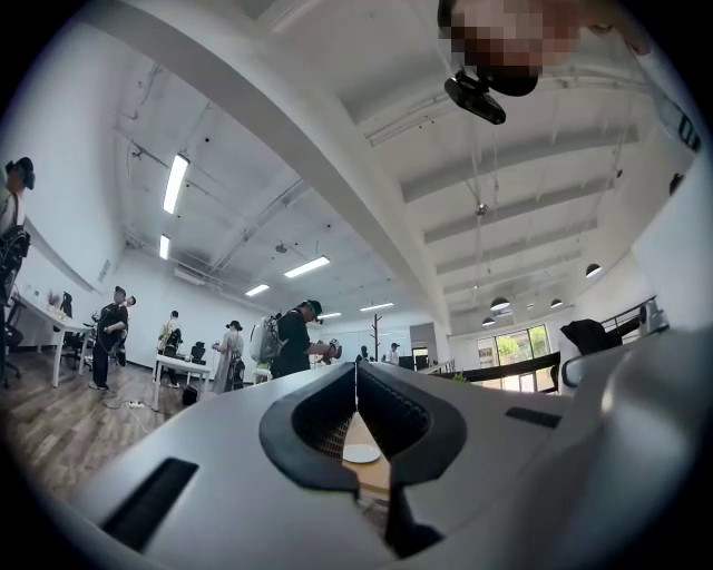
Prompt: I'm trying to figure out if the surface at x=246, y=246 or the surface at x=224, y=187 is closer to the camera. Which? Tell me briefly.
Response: Going with the surface at x=224, y=187.

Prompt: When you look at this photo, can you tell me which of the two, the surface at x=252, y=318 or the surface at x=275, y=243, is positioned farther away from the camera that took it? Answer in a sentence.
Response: The surface at x=252, y=318 is the more distant one.

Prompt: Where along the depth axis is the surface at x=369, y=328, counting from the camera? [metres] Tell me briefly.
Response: Estimated at 6.4 meters.

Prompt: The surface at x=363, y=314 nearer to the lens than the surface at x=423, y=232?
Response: no

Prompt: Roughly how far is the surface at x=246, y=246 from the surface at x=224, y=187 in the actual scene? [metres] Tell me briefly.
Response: About 2.0 meters.

